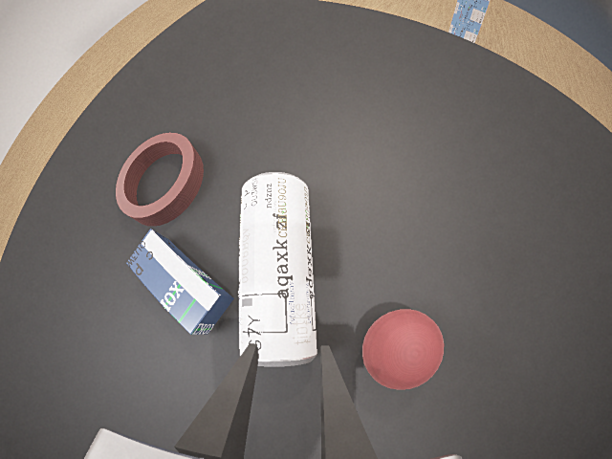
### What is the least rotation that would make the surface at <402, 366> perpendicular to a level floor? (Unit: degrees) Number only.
67

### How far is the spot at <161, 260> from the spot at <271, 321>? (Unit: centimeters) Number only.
11

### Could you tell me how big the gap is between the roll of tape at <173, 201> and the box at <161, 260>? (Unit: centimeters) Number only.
2

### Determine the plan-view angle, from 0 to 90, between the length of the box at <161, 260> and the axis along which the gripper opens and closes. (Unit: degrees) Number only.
35

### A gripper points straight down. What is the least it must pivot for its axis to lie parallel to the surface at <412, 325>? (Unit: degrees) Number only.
52

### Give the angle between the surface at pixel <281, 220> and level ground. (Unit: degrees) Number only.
21

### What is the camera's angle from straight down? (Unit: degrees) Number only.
20

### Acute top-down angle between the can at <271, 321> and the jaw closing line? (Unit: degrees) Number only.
86

